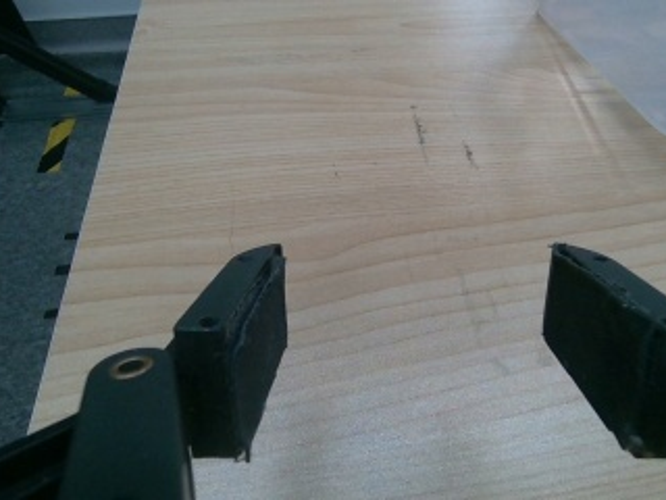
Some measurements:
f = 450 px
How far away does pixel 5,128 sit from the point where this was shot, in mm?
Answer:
It's 1187 mm away.
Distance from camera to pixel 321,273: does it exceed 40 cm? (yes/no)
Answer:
No
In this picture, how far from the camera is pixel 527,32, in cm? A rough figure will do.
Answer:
Approximately 28 cm.
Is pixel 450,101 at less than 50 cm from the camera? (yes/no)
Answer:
Yes
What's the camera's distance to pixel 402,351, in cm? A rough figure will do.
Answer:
Pixel 402,351 sits about 16 cm away.
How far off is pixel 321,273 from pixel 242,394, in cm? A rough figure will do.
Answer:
approx 11 cm
